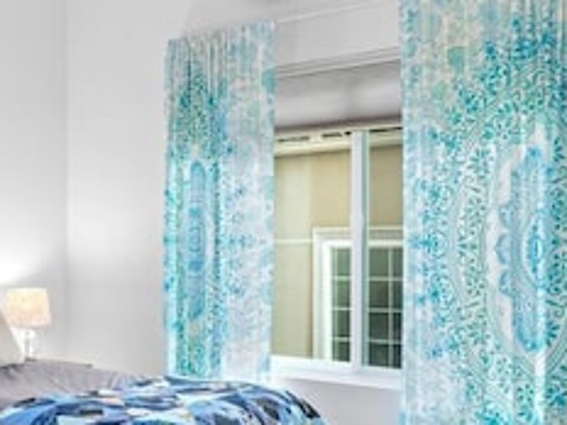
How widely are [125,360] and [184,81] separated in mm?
1566

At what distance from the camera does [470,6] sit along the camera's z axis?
3422 millimetres

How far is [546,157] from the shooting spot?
3.23 meters

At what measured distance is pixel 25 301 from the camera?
3.76 m

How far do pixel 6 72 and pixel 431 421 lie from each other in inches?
110

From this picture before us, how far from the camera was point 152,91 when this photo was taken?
425 centimetres

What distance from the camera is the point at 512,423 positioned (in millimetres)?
3201

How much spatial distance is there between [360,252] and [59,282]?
1784 millimetres

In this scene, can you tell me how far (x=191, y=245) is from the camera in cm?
395

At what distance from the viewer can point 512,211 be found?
3.28m

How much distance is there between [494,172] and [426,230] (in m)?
0.34

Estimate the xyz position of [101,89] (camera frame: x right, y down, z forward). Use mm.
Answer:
(-1065, -721, 4424)

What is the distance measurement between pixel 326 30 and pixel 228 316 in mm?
1431

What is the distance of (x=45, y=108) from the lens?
4375 mm

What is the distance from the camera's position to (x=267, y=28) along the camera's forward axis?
12.7 feet

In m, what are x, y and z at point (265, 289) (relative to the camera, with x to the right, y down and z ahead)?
(-0.11, 0.38, 3.80)

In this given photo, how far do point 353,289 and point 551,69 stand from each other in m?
1.26

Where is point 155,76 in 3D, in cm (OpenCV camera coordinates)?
(-72, -75, 425)

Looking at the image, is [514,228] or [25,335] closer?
[514,228]

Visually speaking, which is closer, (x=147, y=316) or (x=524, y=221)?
(x=524, y=221)
